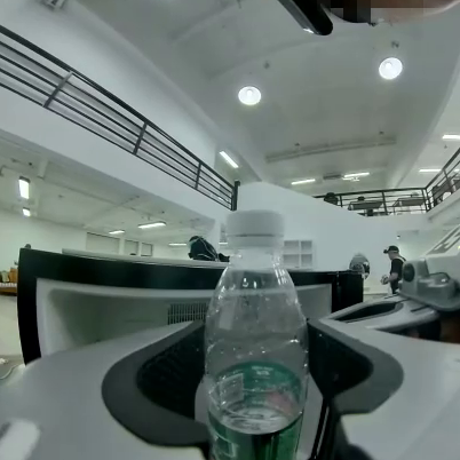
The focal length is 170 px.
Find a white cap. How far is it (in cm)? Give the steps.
Position in the image: (246, 228)
Edges: (254, 211), (254, 246)
Span in the image = 246 - 211 = 35 px
True span ~ 2.1 cm
Depth = focal length * true span / span in the image = 170 * 2.1 / 35 = 10.2 cm
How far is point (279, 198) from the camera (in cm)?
453.4
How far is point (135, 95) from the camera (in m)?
2.19
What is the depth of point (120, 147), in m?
2.06
